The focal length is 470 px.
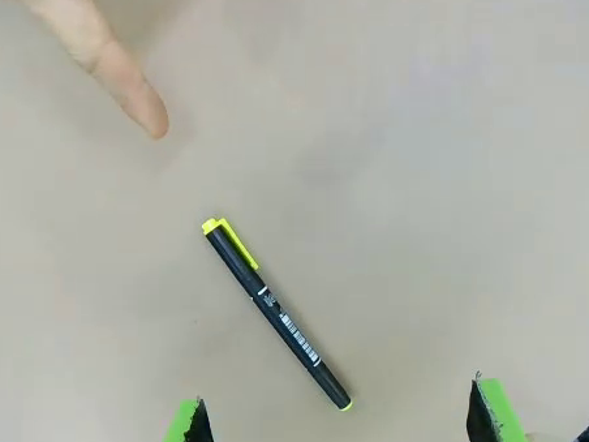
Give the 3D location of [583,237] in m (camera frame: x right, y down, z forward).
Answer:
(0.173, 0.007, 0.247)

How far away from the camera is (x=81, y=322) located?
0.268 metres

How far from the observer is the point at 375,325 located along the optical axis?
0.848 feet

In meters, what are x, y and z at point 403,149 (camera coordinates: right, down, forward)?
(0.058, -0.039, 0.248)

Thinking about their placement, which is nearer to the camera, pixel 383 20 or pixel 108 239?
pixel 383 20

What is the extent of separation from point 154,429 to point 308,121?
211mm

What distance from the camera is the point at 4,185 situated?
26.2 centimetres

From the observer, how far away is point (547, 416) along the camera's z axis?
0.260 metres

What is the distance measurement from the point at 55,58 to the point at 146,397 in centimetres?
21.7

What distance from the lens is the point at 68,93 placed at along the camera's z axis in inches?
9.98

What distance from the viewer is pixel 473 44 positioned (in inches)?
9.42

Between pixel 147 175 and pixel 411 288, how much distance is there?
16.0cm

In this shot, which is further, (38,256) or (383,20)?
(38,256)

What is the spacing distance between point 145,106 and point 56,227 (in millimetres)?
127

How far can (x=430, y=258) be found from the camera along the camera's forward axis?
253 millimetres

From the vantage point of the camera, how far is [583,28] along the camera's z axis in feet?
0.766

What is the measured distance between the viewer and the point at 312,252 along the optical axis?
0.256 meters

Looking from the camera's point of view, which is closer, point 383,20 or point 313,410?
point 383,20

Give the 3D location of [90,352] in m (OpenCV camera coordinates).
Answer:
(-0.129, 0.081, 0.270)

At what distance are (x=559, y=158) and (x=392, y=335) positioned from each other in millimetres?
143

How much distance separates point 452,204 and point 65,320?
0.794 ft
